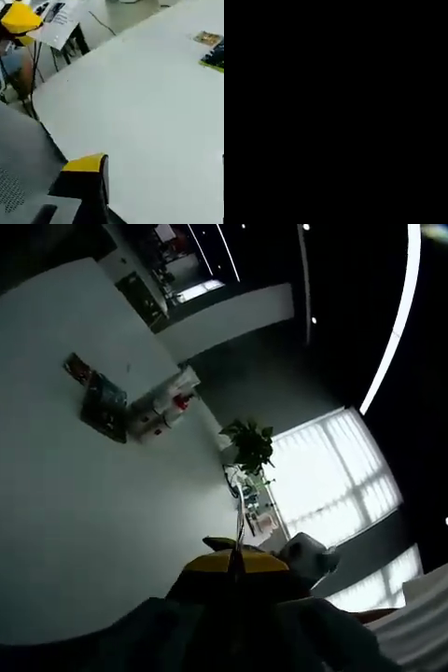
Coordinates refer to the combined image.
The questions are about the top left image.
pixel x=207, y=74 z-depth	31.3 centimetres.
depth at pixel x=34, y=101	44.1 centimetres.
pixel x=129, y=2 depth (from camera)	324.0 centimetres.
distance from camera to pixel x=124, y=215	20.5 centimetres.
